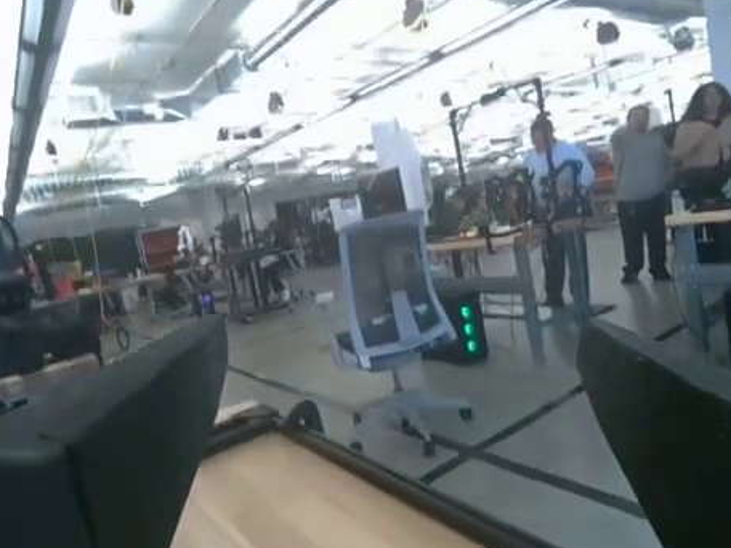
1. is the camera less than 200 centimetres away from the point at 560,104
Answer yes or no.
no
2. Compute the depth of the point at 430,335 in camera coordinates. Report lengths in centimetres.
around 287.4 centimetres
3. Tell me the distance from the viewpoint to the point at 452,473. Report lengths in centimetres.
around 243.5 centimetres
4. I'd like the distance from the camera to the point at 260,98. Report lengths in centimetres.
around 489.9 centimetres
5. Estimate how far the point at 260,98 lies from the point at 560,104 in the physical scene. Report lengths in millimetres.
around 2700 millimetres
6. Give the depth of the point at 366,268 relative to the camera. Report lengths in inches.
around 106.9 inches
